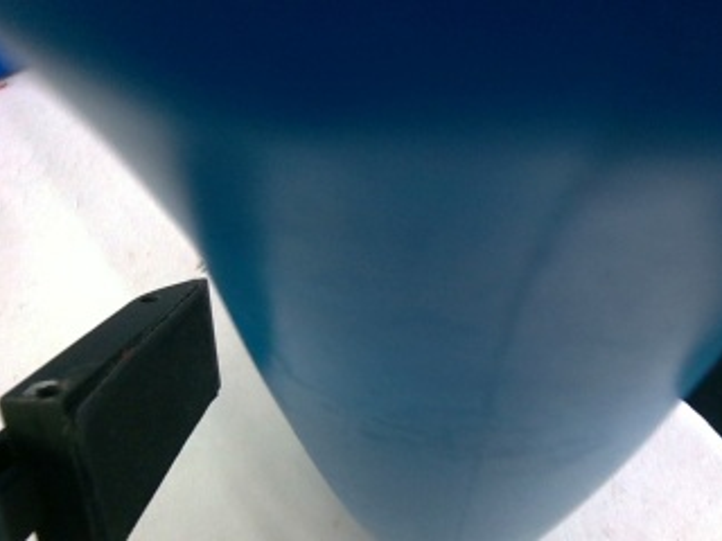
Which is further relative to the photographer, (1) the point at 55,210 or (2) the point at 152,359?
(1) the point at 55,210

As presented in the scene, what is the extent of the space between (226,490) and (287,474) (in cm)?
1.9

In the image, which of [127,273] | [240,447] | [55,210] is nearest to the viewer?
[240,447]

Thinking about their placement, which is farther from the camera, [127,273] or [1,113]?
[1,113]

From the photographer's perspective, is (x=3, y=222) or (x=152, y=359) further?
(x=3, y=222)

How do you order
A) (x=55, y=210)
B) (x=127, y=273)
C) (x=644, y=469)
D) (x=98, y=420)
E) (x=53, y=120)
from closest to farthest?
1. (x=98, y=420)
2. (x=644, y=469)
3. (x=127, y=273)
4. (x=55, y=210)
5. (x=53, y=120)

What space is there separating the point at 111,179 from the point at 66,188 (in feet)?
0.066

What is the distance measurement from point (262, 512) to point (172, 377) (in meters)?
0.084

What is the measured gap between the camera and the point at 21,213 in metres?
0.226

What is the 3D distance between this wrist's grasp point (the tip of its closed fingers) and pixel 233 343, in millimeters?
93

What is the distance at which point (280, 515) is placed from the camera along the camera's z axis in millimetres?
145

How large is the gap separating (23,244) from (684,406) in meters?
0.257

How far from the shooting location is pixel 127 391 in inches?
2.73

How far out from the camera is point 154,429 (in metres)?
0.076

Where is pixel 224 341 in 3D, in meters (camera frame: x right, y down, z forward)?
(-0.048, 0.025, 0.179)

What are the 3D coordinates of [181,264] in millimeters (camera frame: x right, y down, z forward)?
(-70, -2, 199)

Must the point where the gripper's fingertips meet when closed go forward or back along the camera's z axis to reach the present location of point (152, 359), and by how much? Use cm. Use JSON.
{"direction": "back", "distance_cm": 3.6}

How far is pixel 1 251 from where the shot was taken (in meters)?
0.215

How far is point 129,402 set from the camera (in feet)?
0.230

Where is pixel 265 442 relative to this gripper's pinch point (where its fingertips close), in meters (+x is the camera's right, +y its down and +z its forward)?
(-0.048, 0.048, 0.046)

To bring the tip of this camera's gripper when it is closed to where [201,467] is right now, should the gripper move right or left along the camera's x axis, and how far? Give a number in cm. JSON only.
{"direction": "left", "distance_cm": 6.7}

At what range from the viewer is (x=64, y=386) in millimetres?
62

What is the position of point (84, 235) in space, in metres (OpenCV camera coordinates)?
(-0.115, -0.015, 0.215)

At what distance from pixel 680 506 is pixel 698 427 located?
0.081 ft

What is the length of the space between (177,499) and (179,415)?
84mm

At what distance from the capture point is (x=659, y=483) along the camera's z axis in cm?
13.4

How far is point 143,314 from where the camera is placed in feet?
0.267
